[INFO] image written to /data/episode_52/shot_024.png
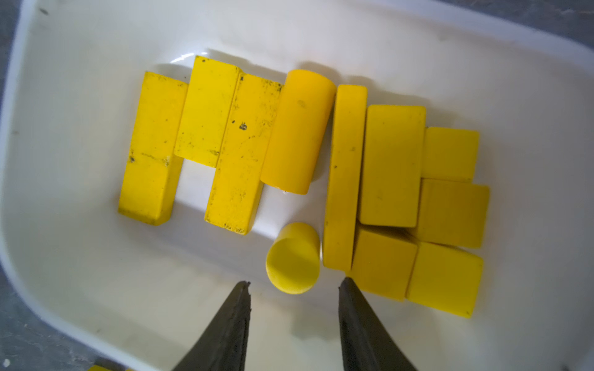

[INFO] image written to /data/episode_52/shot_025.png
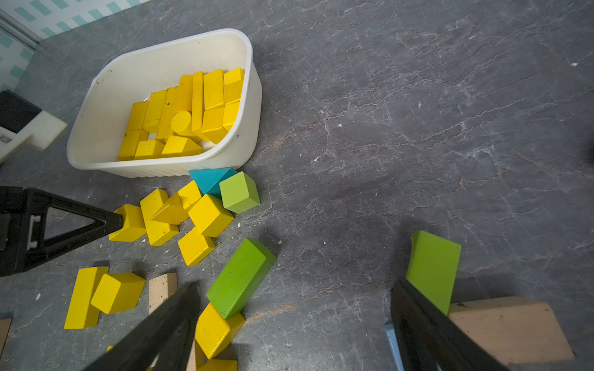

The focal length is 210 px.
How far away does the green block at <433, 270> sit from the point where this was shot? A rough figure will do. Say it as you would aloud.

six inches

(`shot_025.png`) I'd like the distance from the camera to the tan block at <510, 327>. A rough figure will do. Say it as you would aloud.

five inches

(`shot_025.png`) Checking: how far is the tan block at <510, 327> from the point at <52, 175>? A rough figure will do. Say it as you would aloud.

twenty-four inches

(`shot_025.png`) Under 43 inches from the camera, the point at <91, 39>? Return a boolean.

true

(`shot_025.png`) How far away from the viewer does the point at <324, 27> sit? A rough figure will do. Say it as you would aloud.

twelve inches

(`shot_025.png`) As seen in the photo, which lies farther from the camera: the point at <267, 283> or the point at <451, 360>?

the point at <267, 283>

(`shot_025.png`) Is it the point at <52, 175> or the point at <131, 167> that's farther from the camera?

the point at <52, 175>

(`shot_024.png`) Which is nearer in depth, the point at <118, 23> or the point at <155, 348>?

the point at <155, 348>

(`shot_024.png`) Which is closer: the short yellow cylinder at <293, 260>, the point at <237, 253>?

the short yellow cylinder at <293, 260>

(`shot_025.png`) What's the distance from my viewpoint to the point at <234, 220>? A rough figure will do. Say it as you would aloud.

ten inches

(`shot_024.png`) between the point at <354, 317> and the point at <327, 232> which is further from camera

the point at <327, 232>

